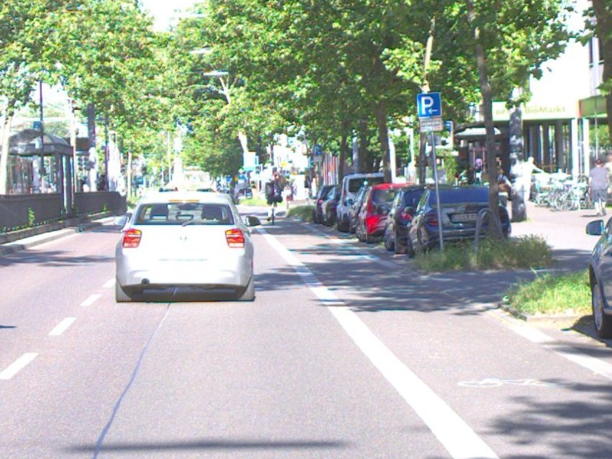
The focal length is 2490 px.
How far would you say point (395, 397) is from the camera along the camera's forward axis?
688 inches

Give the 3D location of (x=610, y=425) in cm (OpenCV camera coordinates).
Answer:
(188, 120, 1549)

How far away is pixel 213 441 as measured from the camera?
14540 mm

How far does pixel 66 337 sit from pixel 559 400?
823 centimetres

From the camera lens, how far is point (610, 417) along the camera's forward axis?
1598 centimetres

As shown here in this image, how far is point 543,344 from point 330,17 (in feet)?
144

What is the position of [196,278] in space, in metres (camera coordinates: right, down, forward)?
(-1.35, 0.59, 30.59)

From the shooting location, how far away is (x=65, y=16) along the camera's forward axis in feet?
233

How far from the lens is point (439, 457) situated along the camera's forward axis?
13.7 m

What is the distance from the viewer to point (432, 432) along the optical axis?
1505 centimetres

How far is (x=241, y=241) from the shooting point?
101ft

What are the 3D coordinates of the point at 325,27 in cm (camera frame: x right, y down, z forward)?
(51, -525, 6513)

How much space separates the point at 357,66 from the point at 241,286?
3283cm

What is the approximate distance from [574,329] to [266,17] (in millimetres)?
40612

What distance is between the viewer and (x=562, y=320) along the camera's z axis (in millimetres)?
26569

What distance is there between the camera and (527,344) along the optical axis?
2357cm
